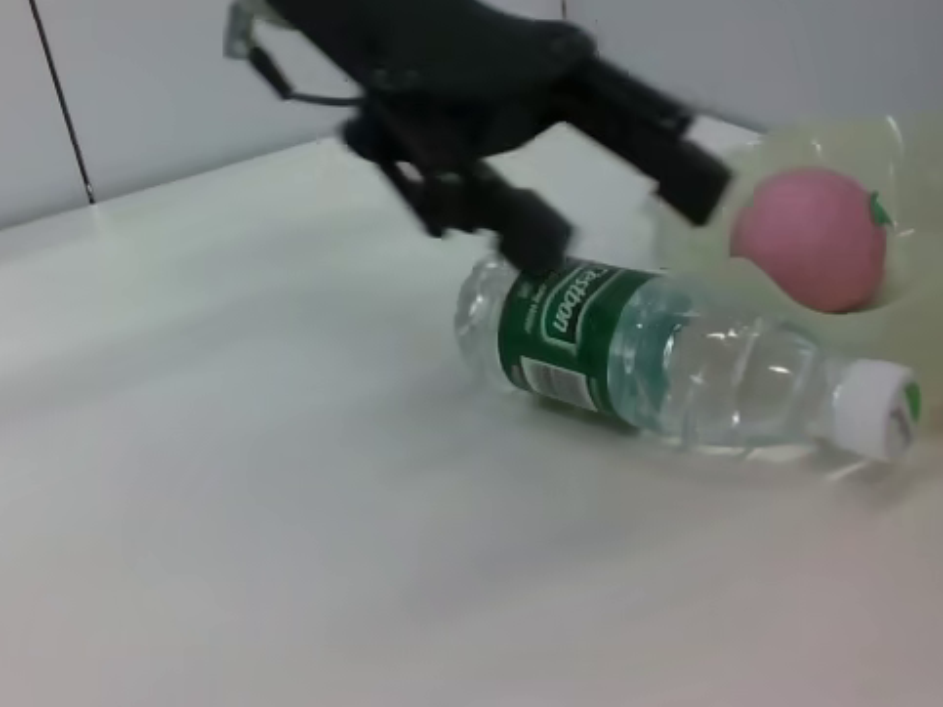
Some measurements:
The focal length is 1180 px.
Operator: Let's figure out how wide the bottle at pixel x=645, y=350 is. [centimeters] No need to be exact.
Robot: 6 cm
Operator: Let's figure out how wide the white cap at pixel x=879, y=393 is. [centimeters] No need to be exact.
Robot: 3 cm
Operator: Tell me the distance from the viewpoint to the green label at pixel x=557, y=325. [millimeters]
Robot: 460 mm
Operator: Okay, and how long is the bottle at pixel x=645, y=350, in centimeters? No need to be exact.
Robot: 18 cm
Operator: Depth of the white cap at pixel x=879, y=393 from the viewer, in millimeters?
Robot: 391 mm
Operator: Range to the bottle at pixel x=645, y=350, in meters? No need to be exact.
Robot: 0.44 m
